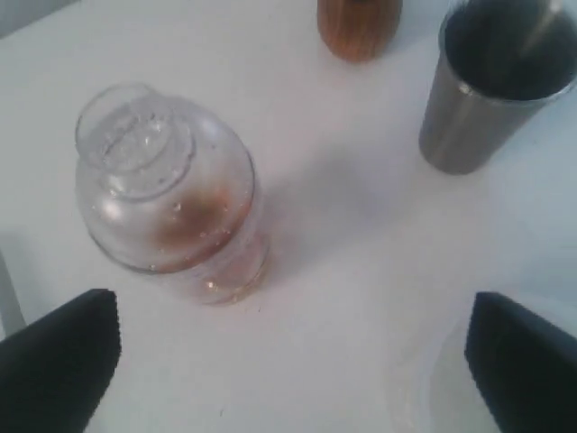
Prompt: Tell me which way, left or right, the TCP should go for the brown wooden cup at <360, 25>.
Response: right

Prompt: Quick one: in the hand's frame, is the brown wooden cup at <360, 25> up or down from the tool line, and how far? (in millimeters)
Response: up by 75 millimeters

Prompt: how far forward must the claw go to be level with the brown wooden cup at <360, 25>
(in millimeters)
Response: roughly 303 millimeters

